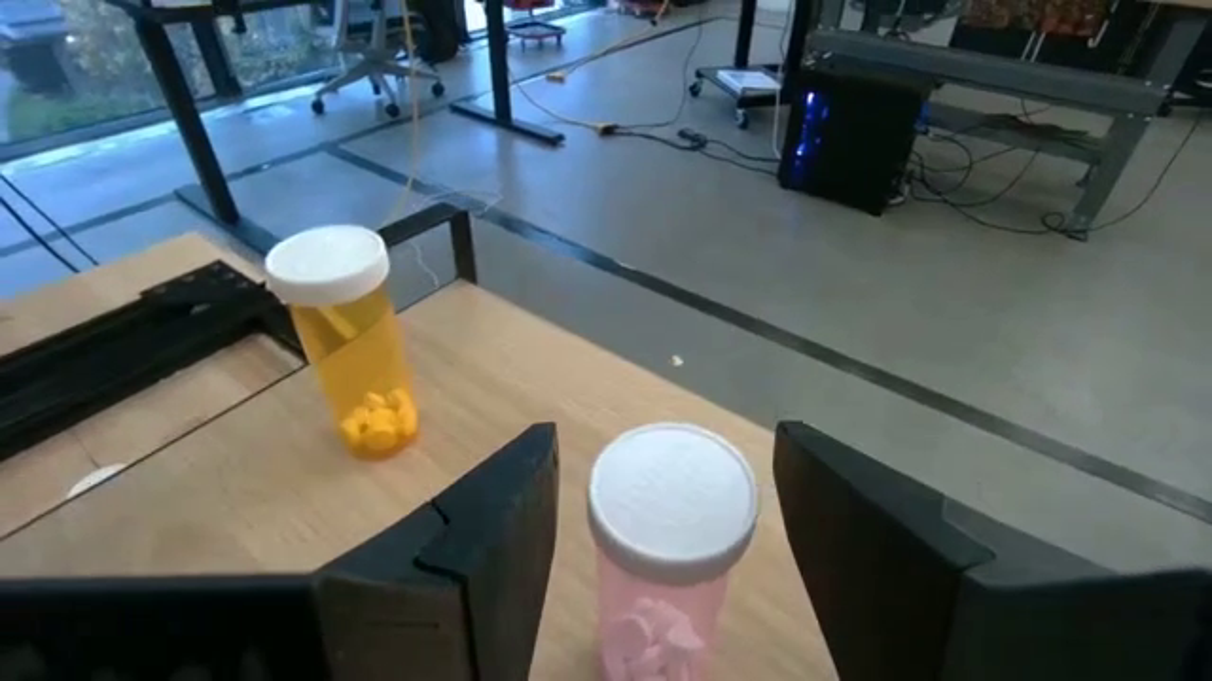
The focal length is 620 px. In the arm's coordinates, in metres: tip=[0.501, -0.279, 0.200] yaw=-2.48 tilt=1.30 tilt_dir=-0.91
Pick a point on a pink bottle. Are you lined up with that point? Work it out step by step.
Pink bottle: pixel (671, 479)
Going straight down, the gripper lands at: (677, 444)
Gap right in the picture ≈ -0.002 m
Gap up in the picture ≈ -0.015 m
Picture right, in the arm's axes = (cos(yaw), sin(yaw)) = (cos(-2.48), sin(-2.48)) = (-0.789, -0.614)
Picture up, in the arm's axes = (-sin(yaw), cos(yaw)) = (0.614, -0.789)
Move = gap right × picture right + gap up × picture up = -0.002 × (-0.789, -0.614) + (-0.015) × (0.614, -0.789) = (-0.008, 0.013) m
Goal = tip + move = (0.501, -0.279) + (-0.008, 0.013) = (0.493, -0.266) m
Distance to move = √((-0.008)² + 0.013²) = 0.015 m
Lined up (within 0.02 m)? 0.015 < 0.02, so yes
